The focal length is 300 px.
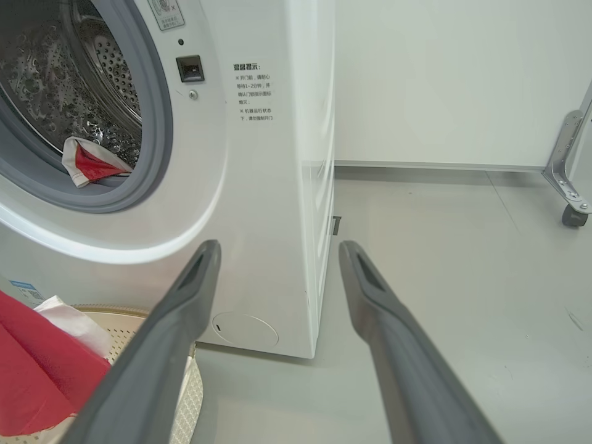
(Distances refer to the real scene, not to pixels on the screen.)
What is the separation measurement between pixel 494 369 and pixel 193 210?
0.542 meters

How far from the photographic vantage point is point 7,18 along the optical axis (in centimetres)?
41.0

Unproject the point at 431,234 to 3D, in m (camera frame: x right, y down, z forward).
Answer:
(0.338, 0.032, 0.797)

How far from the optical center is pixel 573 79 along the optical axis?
2.403ft

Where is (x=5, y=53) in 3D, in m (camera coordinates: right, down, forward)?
(-0.428, -0.252, 0.414)

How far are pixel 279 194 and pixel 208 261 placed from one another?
0.725ft

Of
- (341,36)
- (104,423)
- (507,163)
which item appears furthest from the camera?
(507,163)

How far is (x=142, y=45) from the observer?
25.9 centimetres

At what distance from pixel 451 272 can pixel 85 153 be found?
733mm

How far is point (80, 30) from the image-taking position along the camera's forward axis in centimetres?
61.3

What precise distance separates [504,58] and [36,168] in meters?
0.936

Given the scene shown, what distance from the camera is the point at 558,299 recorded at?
24.34 inches

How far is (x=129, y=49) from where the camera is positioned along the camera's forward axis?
0.847 ft

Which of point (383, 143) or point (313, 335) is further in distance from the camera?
point (383, 143)

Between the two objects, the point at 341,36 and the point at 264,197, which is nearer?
the point at 264,197

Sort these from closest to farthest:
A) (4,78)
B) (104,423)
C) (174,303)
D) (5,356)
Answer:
(104,423) < (174,303) < (5,356) < (4,78)

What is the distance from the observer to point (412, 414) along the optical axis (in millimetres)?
61

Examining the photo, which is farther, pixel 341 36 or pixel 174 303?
pixel 341 36

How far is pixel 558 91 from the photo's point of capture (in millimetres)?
754

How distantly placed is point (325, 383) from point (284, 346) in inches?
3.66

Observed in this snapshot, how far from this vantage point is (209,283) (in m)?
0.092

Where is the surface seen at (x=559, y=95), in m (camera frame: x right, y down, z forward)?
(0.607, -0.291, 0.760)

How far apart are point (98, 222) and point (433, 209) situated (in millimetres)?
813
